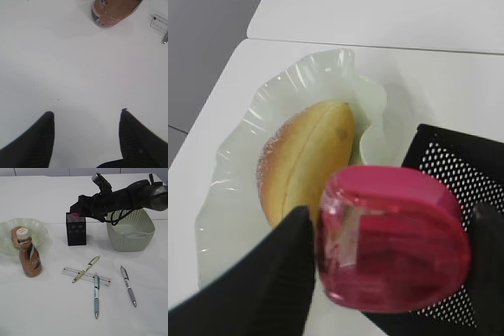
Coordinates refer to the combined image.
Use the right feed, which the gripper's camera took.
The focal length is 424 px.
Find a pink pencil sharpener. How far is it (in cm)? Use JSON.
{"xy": [395, 238], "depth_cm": 10.6}
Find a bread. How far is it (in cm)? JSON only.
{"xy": [305, 156], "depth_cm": 32.6}
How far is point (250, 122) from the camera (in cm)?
42.2
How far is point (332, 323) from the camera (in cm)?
30.5
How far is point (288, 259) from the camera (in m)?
0.093
